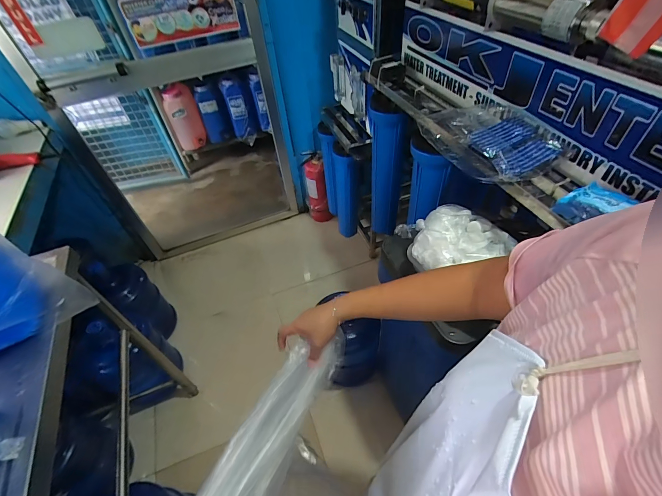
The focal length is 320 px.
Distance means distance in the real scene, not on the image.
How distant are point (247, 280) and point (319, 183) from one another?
2.480 feet

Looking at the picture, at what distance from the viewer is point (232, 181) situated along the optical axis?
231.9 centimetres

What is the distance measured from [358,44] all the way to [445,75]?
525 mm

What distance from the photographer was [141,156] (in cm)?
220.5

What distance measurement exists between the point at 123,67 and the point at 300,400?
1.34 meters

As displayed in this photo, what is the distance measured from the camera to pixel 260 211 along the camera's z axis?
2222 mm

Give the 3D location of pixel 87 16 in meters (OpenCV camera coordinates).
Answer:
(-1.165, -1.111, 1.540)

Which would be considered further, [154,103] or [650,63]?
[154,103]

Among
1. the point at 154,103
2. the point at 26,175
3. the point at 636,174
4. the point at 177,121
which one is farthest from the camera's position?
the point at 177,121

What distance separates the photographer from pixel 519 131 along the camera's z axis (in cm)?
61.1

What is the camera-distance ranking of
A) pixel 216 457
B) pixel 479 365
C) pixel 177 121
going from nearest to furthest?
pixel 479 365 → pixel 216 457 → pixel 177 121

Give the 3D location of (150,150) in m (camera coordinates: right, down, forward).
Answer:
(-1.232, -0.662, 2.190)

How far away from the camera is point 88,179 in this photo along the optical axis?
142.6 cm

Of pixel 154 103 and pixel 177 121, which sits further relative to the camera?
pixel 177 121

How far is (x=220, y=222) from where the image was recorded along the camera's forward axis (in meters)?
2.05

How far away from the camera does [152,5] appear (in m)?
1.12

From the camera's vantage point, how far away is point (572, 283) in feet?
0.81

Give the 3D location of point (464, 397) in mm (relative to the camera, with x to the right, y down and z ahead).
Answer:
(112, 126, 271)

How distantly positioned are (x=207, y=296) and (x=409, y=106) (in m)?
1.52

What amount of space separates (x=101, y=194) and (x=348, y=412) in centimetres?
146.7

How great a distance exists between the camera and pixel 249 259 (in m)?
2.01

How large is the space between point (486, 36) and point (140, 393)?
1.45 m

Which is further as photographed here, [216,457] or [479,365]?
[216,457]
